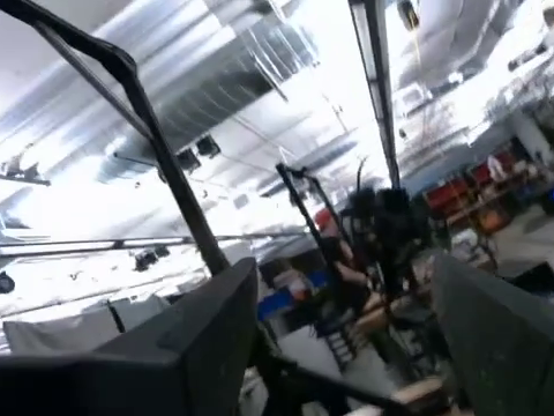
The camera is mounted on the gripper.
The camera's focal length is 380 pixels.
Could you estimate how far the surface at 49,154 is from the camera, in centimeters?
279.3 cm
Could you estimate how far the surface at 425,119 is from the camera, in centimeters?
448.6 cm
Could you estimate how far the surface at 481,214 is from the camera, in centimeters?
431.9 cm
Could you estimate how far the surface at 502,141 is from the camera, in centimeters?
428.7 cm
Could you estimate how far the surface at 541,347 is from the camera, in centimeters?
5.8 cm
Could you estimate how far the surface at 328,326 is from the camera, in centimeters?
258.9 cm
